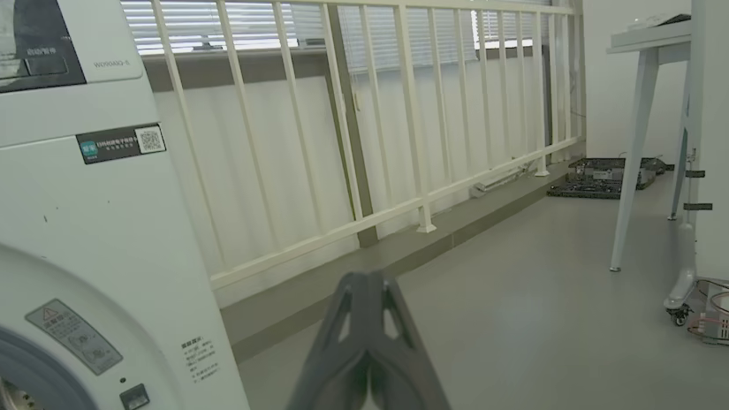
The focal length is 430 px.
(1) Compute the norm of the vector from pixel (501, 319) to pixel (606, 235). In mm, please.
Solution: 739 mm
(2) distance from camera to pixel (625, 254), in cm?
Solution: 151 cm
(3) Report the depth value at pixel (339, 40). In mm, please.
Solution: 1592 mm
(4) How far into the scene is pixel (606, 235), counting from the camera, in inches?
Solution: 67 in
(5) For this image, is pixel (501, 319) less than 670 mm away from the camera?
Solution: no
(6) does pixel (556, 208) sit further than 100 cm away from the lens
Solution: yes
